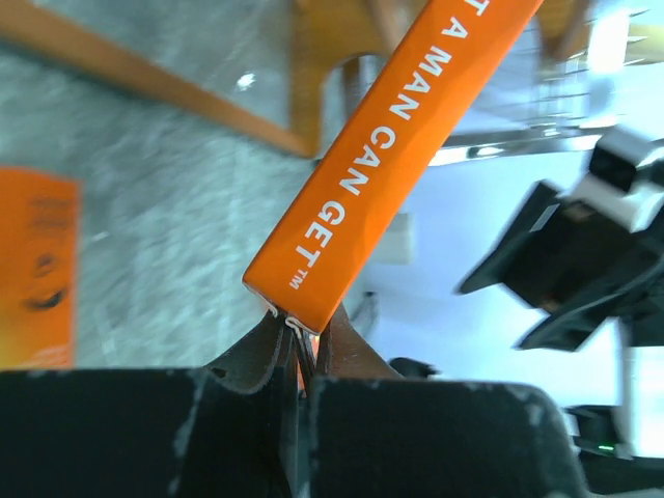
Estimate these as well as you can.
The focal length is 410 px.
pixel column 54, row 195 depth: 19.2cm
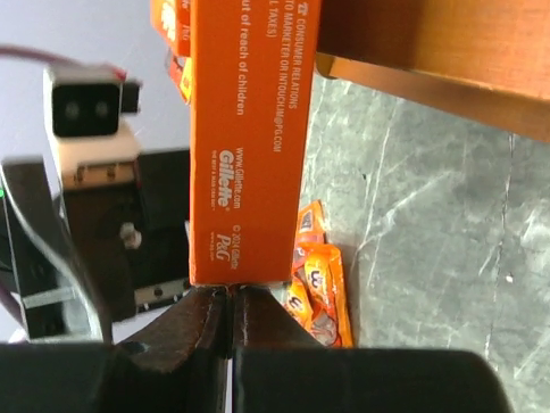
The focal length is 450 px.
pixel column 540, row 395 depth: 25.8cm
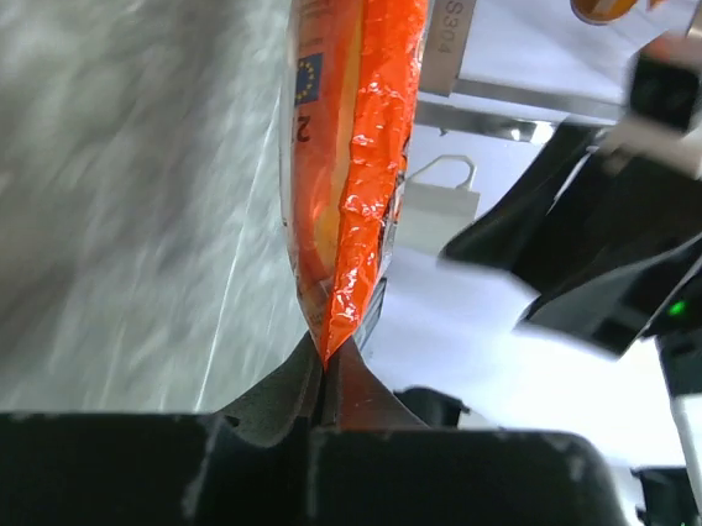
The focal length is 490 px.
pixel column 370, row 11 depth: 11.4cm
